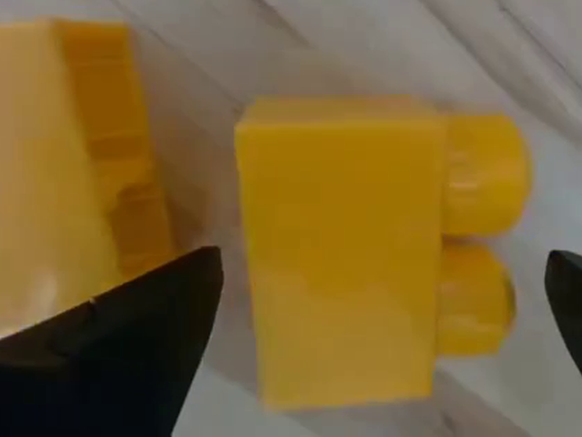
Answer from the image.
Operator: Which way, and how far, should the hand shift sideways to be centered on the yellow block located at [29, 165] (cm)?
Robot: left 6.4
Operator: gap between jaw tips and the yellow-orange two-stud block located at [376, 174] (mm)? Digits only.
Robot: 35
